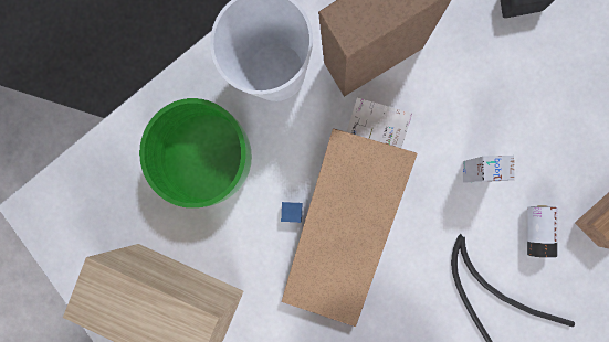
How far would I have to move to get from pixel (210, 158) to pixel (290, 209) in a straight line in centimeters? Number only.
10.6
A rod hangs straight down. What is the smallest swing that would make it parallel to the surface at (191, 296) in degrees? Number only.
0
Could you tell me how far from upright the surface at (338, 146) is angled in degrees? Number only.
79
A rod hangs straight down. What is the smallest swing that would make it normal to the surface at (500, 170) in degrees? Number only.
0
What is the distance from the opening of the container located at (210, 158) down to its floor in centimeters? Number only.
4.3
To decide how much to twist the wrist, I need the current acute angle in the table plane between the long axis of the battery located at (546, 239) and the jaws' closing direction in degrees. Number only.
89
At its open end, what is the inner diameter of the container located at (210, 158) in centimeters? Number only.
10.1
